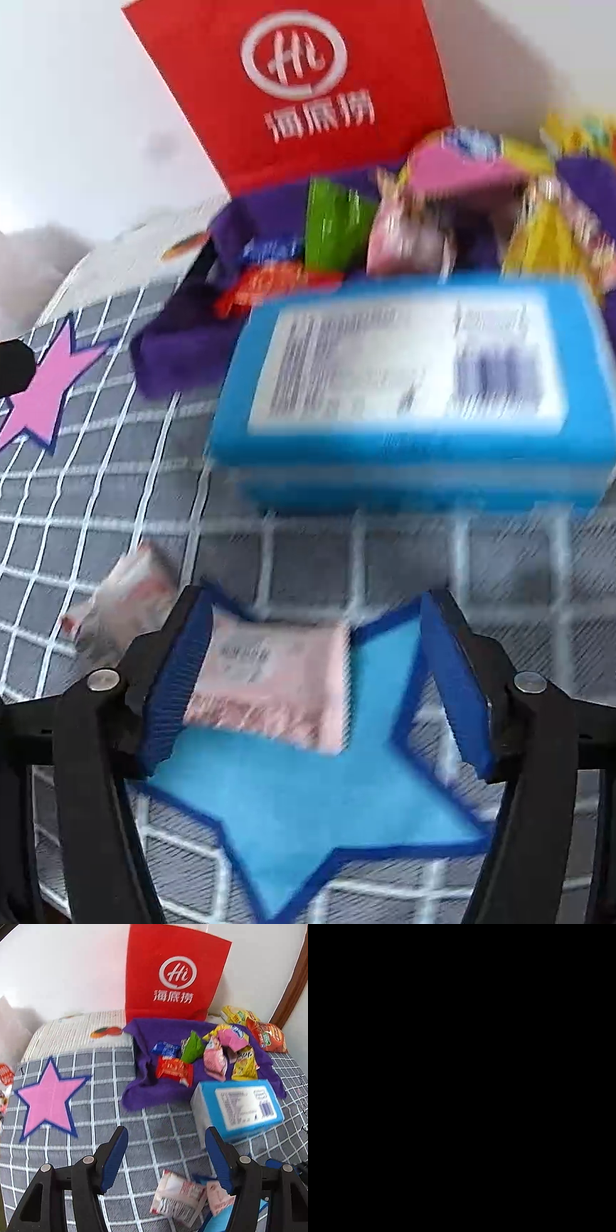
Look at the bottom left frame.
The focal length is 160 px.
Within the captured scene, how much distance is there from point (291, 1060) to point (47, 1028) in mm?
831

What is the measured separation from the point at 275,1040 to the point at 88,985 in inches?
23.69

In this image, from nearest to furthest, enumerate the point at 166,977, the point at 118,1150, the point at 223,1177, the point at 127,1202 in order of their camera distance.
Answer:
the point at 223,1177 → the point at 118,1150 → the point at 127,1202 → the point at 166,977

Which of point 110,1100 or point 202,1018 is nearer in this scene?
point 110,1100

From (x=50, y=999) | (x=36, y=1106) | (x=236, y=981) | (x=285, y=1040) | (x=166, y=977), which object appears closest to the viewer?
(x=36, y=1106)

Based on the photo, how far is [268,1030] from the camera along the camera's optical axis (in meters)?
0.38

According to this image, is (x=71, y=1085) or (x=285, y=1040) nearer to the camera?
(x=71, y=1085)

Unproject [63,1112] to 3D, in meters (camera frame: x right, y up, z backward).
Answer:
(-0.156, -0.054, -0.228)

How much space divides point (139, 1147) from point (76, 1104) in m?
0.13

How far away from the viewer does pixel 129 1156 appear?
19.8cm

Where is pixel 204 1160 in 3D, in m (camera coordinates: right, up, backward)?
(0.074, -0.123, -0.201)

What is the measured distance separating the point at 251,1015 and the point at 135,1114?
1.694 feet

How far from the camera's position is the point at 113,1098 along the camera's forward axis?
0.26 m

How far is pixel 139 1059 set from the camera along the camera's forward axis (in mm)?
283

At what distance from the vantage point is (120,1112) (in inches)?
9.43

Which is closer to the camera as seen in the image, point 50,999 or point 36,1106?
point 36,1106

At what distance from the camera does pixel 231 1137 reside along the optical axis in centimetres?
18.7

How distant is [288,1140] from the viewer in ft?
0.73

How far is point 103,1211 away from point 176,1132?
16.5 cm

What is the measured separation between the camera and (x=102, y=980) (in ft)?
1.19

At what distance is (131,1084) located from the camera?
228 millimetres

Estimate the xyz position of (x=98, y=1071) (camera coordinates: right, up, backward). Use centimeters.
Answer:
(-10.5, 1.4, -28.6)

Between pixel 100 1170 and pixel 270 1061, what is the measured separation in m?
0.41
